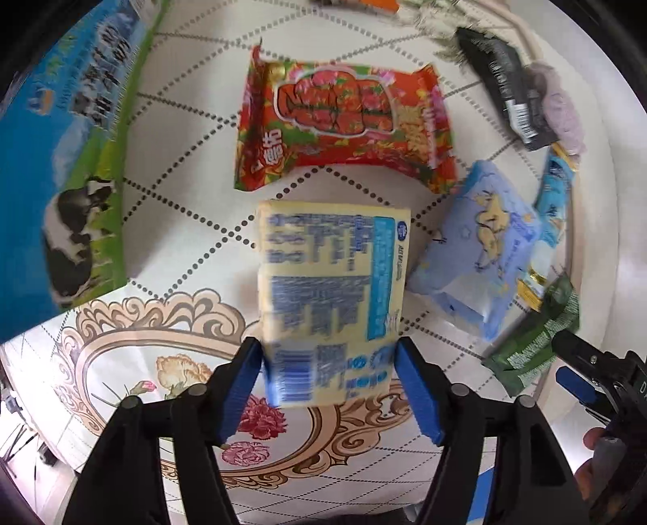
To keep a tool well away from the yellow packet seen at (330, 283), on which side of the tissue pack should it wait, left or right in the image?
Right.
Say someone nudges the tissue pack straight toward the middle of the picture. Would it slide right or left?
Left.
